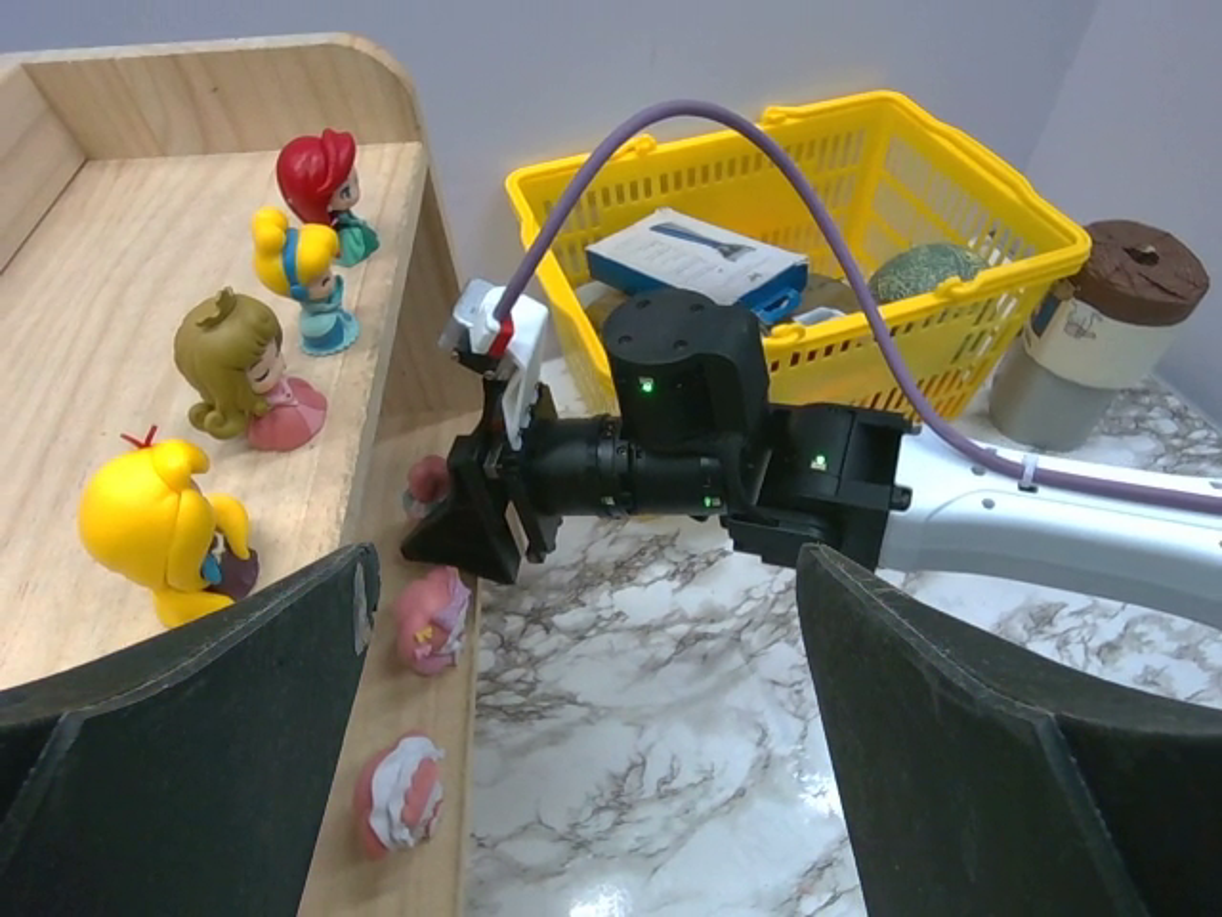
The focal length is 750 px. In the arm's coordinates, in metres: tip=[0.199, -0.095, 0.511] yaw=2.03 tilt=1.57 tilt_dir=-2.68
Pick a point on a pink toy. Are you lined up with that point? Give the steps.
Pink toy: pixel (430, 610)
Going straight down, the gripper lands at: (604, 714)
Error right in the picture ≈ -0.104 m
Error up in the picture ≈ 0.119 m
Picture right, in the arm's axes = (cos(yaw), sin(yaw)) = (cos(2.03), sin(2.03)) = (-0.443, 0.896)
Picture up, in the arm's axes = (-sin(yaw), cos(yaw)) = (-0.896, -0.443)
Move = error right * picture right + error up * picture up = -0.104 * (-0.443, 0.896) + 0.119 * (-0.896, -0.443) = (-0.061, -0.146) m
Target = tip + move = (0.199, -0.095) + (-0.061, -0.146) = (0.138, -0.241) m
Length of the move = sqrt((-0.061)^2 + (-0.146)^2) = 0.158 m
Lined up (within 0.02 m)? 0.158 >= 0.02, so no
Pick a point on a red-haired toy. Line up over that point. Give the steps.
Red-haired toy: pixel (316, 167)
Going straight down, the gripper lands at: (604, 714)
Error right in the picture ≈ -0.119 m
Error up in the picture ≈ 0.212 m
Picture right, in the arm's axes = (cos(yaw), sin(yaw)) = (cos(2.03), sin(2.03)) = (-0.443, 0.896)
Picture up, in the arm's axes = (-sin(yaw), cos(yaw)) = (-0.896, -0.443)
Move = error right * picture right + error up * picture up = -0.119 * (-0.443, 0.896) + 0.212 * (-0.896, -0.443) = (-0.137, -0.201) m
Target = tip + move = (0.199, -0.095) + (-0.137, -0.201) = (0.062, -0.296) m
Length of the move = sqrt((-0.137)^2 + (-0.201)^2) = 0.243 m
Already lined up (within 0.02 m)? 0.243 >= 0.02, so no
